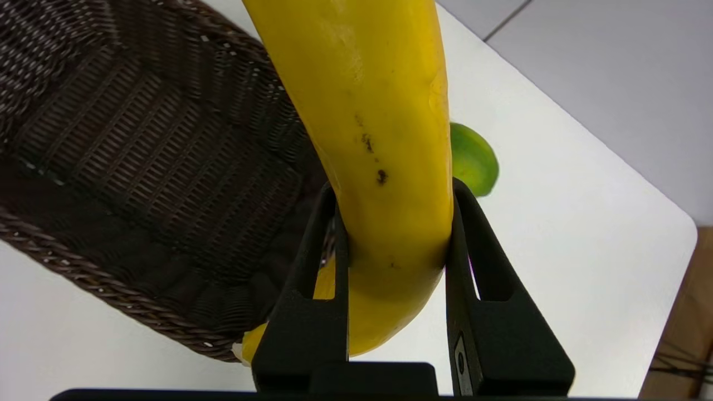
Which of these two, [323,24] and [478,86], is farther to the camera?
[478,86]

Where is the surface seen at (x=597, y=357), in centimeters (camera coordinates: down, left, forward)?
(19.3, -30.0, 45.4)

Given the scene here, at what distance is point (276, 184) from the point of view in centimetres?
36.1

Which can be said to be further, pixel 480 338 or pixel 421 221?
pixel 421 221

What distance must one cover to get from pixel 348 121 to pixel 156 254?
282 millimetres

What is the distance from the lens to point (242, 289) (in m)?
0.33

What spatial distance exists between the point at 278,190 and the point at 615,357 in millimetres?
471

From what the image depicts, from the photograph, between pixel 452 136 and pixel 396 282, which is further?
pixel 452 136

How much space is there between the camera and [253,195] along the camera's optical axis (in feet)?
1.16

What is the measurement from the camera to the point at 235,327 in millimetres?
257

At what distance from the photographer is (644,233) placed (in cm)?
50.2

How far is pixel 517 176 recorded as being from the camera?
0.46 m

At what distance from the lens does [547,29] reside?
38.0 cm

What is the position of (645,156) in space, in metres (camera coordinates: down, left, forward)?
(-0.062, -0.363, 0.456)

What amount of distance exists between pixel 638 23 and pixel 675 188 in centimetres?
26.8

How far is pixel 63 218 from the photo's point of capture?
10.63 inches

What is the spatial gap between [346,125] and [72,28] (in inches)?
13.77

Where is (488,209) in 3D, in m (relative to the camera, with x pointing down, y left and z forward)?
(0.005, -0.156, 0.437)

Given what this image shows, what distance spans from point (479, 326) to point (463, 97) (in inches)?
16.29

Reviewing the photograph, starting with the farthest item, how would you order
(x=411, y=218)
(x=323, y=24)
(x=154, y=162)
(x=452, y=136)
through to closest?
(x=452, y=136) > (x=154, y=162) > (x=411, y=218) > (x=323, y=24)

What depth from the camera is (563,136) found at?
0.48 metres

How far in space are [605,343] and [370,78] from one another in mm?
535

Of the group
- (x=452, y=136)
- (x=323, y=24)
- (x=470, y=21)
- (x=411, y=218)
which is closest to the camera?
(x=323, y=24)
